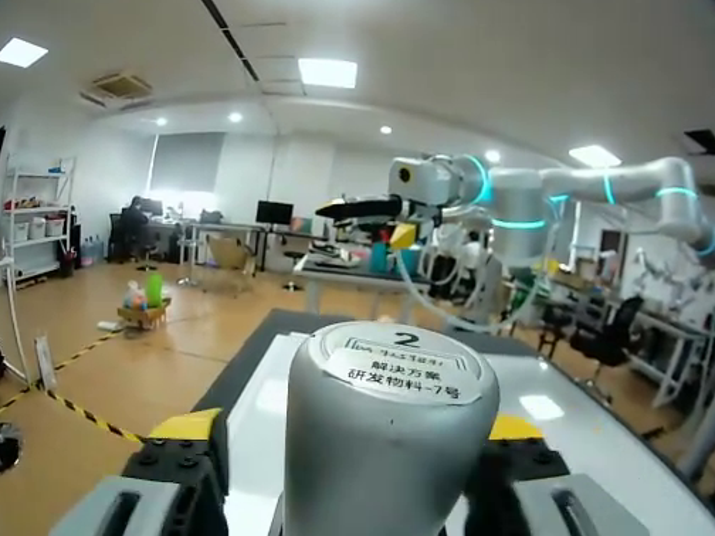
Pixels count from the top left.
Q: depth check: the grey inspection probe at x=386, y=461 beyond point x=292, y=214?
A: no
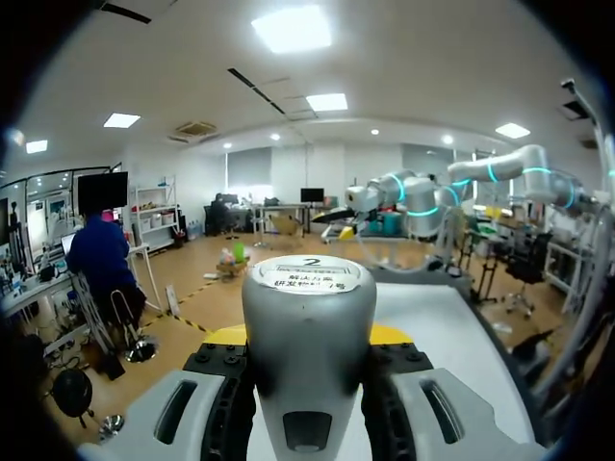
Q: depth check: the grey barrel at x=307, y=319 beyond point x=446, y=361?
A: no
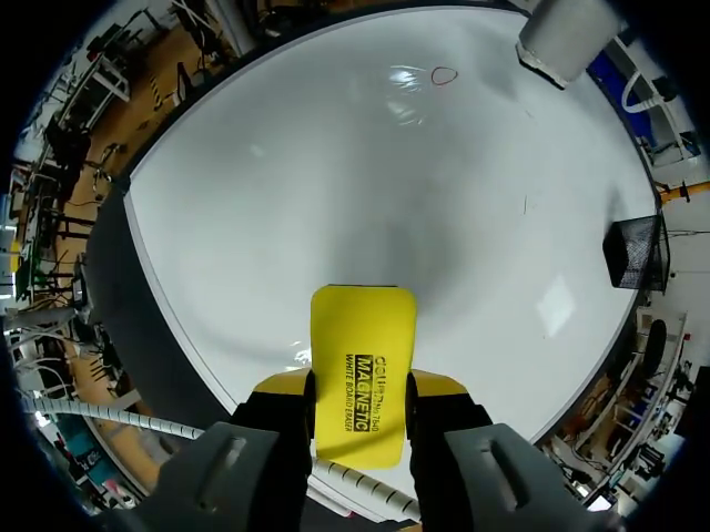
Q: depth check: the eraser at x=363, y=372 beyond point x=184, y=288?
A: no
